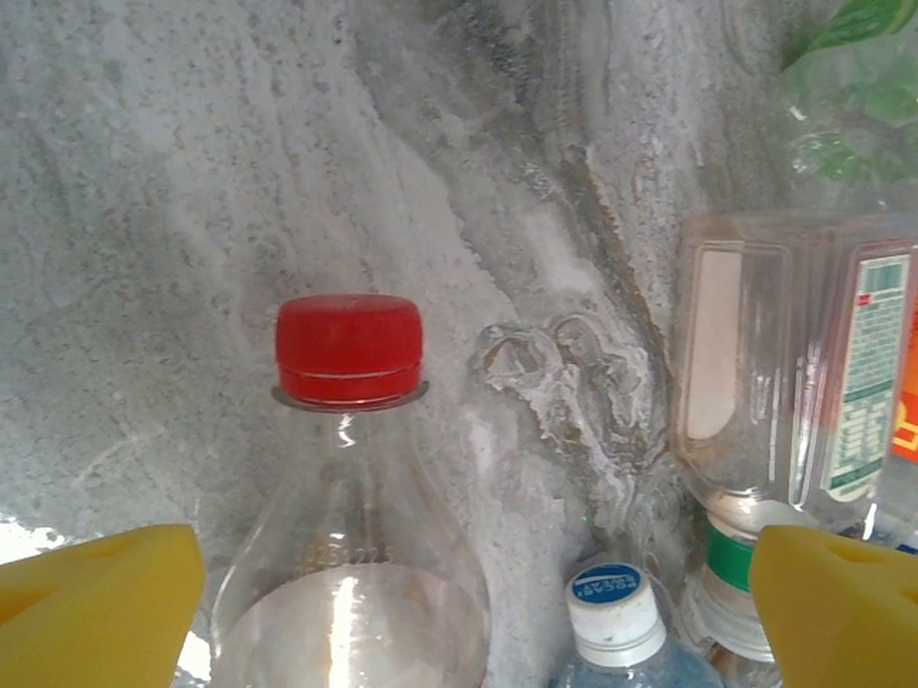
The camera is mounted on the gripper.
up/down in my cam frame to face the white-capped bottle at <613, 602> down
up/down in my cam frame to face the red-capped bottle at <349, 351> up
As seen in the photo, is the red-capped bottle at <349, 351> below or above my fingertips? above
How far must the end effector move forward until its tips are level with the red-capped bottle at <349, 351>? 0.025 metres
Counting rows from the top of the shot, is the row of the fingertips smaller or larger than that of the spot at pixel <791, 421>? larger
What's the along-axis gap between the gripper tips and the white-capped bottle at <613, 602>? 0.062 metres
